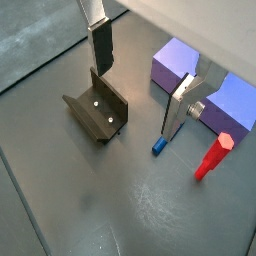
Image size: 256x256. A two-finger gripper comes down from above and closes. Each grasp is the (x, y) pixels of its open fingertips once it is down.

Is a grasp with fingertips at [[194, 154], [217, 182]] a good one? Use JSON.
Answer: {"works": false, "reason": "slips"}

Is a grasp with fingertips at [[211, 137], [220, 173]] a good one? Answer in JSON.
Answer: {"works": true}

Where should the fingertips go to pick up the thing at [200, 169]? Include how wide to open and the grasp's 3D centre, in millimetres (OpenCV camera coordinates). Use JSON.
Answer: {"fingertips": [[204, 141], [228, 167]], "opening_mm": 43, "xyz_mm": [144, 31, 245]}

